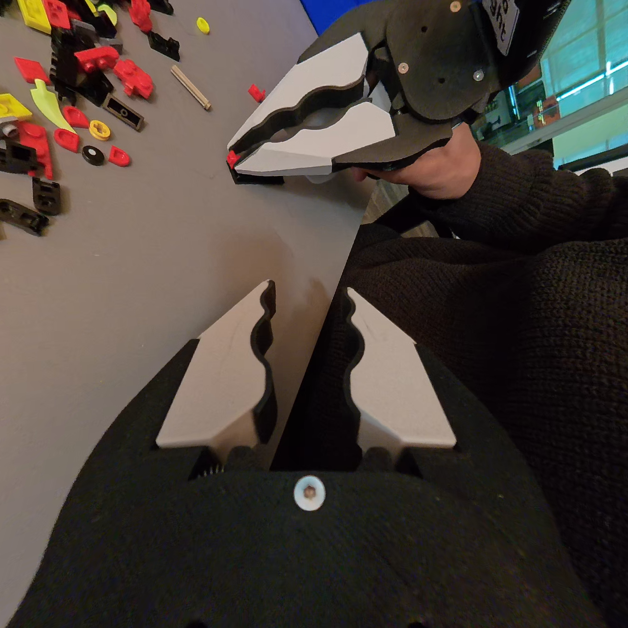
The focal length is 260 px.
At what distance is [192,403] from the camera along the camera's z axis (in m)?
0.072

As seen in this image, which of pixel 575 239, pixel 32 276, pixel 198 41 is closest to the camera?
pixel 32 276

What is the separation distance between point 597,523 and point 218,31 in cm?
35.7

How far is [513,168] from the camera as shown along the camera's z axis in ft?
0.815

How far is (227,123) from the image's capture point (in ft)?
0.611

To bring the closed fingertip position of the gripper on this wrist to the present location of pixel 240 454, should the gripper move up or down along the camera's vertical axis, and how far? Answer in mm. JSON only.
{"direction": "down", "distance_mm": 46}

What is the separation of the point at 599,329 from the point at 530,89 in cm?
628.9

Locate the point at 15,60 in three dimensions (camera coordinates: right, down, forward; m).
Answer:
(-0.122, -0.104, 0.108)

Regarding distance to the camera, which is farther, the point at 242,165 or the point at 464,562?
the point at 242,165

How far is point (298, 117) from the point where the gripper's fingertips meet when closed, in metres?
0.111

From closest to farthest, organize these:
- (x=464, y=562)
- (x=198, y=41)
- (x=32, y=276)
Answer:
(x=464, y=562) < (x=32, y=276) < (x=198, y=41)

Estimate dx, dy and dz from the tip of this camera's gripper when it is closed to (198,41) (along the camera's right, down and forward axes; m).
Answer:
(-0.078, -0.170, 0.026)

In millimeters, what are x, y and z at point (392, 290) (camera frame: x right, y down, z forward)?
(66, -20, 223)

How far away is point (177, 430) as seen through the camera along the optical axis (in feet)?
0.214

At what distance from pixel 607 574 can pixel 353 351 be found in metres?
0.130

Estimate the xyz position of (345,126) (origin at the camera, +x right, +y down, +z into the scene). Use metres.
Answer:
(0.019, -0.113, 0.158)

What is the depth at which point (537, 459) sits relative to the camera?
0.127 meters

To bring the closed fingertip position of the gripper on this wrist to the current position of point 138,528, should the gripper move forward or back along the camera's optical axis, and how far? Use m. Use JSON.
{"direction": "back", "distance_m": 0.107}

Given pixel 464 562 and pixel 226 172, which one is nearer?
pixel 464 562

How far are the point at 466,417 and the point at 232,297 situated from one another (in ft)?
0.458

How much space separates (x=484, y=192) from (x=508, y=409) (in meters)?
0.210

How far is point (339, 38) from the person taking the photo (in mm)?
155

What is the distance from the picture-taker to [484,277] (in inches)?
8.38

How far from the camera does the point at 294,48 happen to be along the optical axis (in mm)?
260

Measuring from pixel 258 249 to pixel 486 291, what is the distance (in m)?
0.174

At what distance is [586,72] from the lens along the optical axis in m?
3.881

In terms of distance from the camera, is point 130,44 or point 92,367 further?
point 130,44
